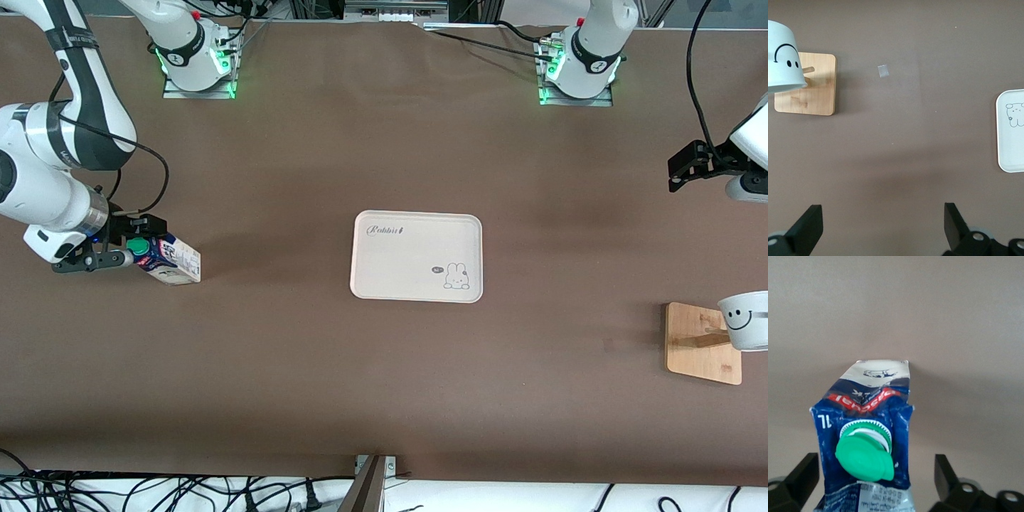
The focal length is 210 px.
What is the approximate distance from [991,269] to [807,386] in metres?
0.300

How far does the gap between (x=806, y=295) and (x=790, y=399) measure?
15.6cm

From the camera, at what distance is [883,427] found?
122mm

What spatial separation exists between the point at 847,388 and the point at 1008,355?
23.6cm

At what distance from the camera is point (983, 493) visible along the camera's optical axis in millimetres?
107

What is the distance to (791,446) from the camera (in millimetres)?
337

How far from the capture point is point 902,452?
0.126 m

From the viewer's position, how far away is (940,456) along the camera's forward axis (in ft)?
0.465

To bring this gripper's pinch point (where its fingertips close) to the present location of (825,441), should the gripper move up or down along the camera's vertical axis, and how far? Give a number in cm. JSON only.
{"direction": "up", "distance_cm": 2.6}

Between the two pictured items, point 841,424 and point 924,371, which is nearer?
point 841,424

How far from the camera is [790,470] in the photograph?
0.348 metres

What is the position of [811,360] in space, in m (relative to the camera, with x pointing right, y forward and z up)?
(-0.124, 0.299, 0.035)

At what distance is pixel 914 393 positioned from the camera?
1.009 feet

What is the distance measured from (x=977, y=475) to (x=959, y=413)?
116mm

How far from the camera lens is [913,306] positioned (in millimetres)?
277

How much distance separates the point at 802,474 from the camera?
0.123 meters

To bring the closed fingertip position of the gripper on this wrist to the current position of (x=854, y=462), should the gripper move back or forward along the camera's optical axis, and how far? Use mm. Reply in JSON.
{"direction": "back", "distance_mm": 44}

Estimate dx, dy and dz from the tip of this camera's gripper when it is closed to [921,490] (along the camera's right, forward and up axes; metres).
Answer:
(0.058, 0.187, -0.122)

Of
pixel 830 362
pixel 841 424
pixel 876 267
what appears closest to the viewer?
pixel 841 424

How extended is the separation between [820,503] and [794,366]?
0.227 meters

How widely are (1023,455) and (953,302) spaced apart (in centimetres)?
26.2

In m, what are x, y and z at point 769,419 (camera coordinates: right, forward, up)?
(-0.203, 0.325, -0.057)

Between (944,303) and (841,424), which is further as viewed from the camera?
(944,303)

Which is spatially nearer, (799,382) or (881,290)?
(881,290)

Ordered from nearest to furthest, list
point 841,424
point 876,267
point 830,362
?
point 841,424 → point 876,267 → point 830,362

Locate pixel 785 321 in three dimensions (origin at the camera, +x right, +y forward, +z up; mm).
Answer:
(-156, 286, 88)

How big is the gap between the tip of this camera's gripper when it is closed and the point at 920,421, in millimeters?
164
